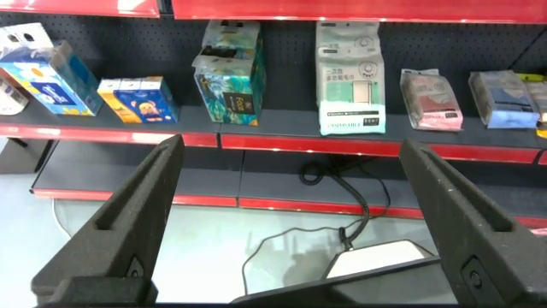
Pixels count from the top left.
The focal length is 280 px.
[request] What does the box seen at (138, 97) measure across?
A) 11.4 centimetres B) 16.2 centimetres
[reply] B) 16.2 centimetres
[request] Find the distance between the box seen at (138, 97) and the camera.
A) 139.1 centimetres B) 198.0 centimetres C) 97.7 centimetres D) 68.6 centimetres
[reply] D) 68.6 centimetres
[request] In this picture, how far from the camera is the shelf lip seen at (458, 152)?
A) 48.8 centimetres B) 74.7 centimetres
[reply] B) 74.7 centimetres
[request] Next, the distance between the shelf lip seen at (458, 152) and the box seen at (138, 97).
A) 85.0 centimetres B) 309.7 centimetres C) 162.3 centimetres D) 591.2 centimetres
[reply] A) 85.0 centimetres
